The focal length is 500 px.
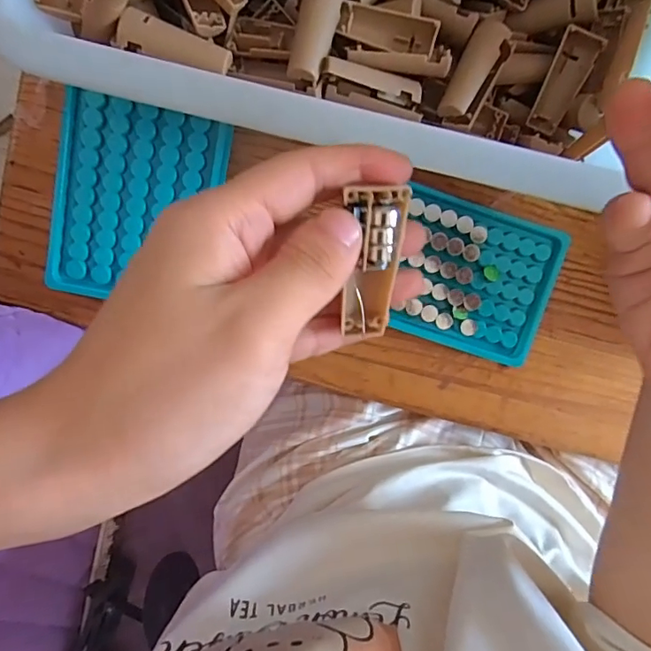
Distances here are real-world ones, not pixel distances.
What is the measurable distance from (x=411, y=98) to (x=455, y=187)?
56 mm

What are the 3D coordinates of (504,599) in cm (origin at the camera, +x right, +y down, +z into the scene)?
(8.3, 12.6, 23.1)

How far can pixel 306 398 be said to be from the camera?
400mm

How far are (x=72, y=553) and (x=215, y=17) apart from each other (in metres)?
0.410

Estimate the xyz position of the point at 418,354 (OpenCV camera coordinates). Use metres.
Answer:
(0.067, 0.021, 0.357)

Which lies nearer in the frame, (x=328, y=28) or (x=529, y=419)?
(x=328, y=28)

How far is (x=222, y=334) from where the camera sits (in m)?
0.116

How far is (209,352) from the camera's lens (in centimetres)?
11.4

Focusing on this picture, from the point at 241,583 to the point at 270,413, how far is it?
171mm

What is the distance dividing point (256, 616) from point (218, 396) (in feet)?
0.634

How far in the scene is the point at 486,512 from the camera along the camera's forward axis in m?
0.337

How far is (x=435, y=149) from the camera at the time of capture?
0.224 m

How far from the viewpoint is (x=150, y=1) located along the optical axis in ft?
0.796

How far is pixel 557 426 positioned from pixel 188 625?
0.275 meters

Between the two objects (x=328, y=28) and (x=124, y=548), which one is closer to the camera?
(x=328, y=28)

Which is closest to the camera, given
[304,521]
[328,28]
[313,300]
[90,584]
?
[313,300]

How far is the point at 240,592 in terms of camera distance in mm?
260

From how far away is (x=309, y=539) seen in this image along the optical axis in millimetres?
288

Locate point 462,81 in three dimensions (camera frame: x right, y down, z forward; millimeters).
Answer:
(68, -122, 250)

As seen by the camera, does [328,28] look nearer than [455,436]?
Yes

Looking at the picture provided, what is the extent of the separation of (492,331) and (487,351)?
0.050 feet

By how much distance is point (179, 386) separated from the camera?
0.114 metres

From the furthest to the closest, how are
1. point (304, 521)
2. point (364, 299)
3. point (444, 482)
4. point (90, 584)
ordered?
point (90, 584) → point (444, 482) → point (304, 521) → point (364, 299)
